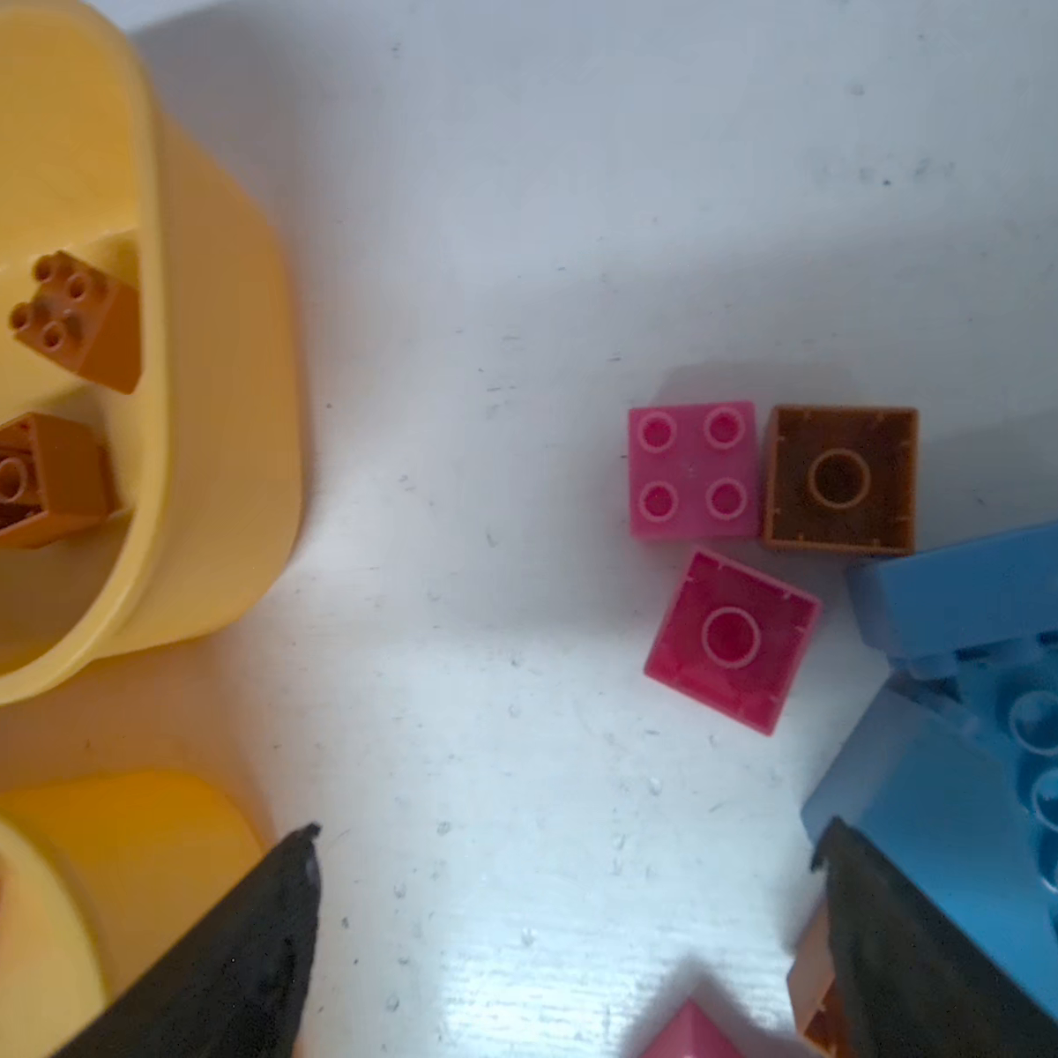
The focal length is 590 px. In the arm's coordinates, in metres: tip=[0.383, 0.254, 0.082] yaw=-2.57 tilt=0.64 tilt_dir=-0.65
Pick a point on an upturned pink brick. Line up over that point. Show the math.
Upturned pink brick: at (732, 638)
Going straight down, the gripper lands at: (640, 756)
Offset right in the image ≈ 0.025 m
Offset up in the image ≈ 0.030 m
Image right, in the arm's axes = (cos(yaw), sin(yaw)) = (cos(-2.57), sin(-2.57)) = (-0.841, -0.541)
Image up, in the arm's axes = (-sin(yaw), cos(yaw)) = (0.541, -0.841)
Move = offset right · image right + offset up · image up = 0.025 · (-0.841, -0.541) + 0.030 · (0.541, -0.841) = (-0.005, -0.039) m
Goal = tip + move = (0.383, 0.254) + (-0.005, -0.039) = (0.378, 0.215) m
Distance to move = √((-0.005)² + (-0.039)²) = 0.039 m
Already lined up (within 0.02 m)? 0.039 ≥ 0.02, so no
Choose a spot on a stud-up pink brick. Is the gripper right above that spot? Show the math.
Stud-up pink brick: at (691, 468)
Going straight down, the gripper lands at: (640, 756)
Offset right in the image ≈ 0.017 m
Offset up in the image ≈ 0.070 m
Image right, in the arm's axes = (cos(yaw), sin(yaw)) = (cos(-2.57), sin(-2.57)) = (-0.841, -0.541)
Image up, in the arm's axes = (-sin(yaw), cos(yaw)) = (0.541, -0.841)
Move = offset right · image right + offset up · image up = 0.017 · (-0.841, -0.541) + 0.070 · (0.541, -0.841) = (0.024, -0.068) m
Goal = tip + move = (0.383, 0.254) + (0.024, -0.068) = (0.407, 0.186) m
Distance to move = √(0.024² + (-0.068)²) = 0.072 m
Lined up (within 0.02 m)? 0.072 ≥ 0.02, so no
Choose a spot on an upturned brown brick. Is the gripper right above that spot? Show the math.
Upturned brown brick: at (839, 477)
Going straight down, the gripper lands at: (640, 756)
Offset right in the image ≈ 0.051 m
Offset up in the image ≈ 0.067 m
Image right, in the arm's axes = (cos(yaw), sin(yaw)) = (cos(-2.57), sin(-2.57)) = (-0.841, -0.541)
Image up, in the arm's axes = (-sin(yaw), cos(yaw)) = (0.541, -0.841)
Move = offset right · image right + offset up · image up = 0.051 · (-0.841, -0.541) + 0.067 · (0.541, -0.841) = (-0.007, -0.084) m
Goal = tip + move = (0.383, 0.254) + (-0.007, -0.084) = (0.376, 0.170) m
Distance to move = √((-0.007)² + (-0.084)²) = 0.084 m
Lined up (within 0.02 m)? 0.084 ≥ 0.02, so no
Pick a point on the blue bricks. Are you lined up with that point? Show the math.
Blue bricks: at (1049, 795)
Going straight down, the gripper lands at: (640, 756)
Offset right in the image ≈ 0.094 m
Offset up in the image ≈ -0.001 m
Image right, in the arm's axes = (cos(yaw), sin(yaw)) = (cos(-2.57), sin(-2.57)) = (-0.841, -0.541)
Image up, in the arm's axes = (-sin(yaw), cos(yaw)) = (0.541, -0.841)
Move = offset right · image right + offset up · image up = 0.094 · (-0.841, -0.541) + (-0.001) · (0.541, -0.841) = (-0.080, -0.050) m
Goal = tip + move = (0.383, 0.254) + (-0.080, -0.050) = (0.303, 0.204) m
Distance to move = √((-0.080)² + (-0.050)²) = 0.094 m
Lined up (within 0.02 m)? 0.094 ≥ 0.02, so no
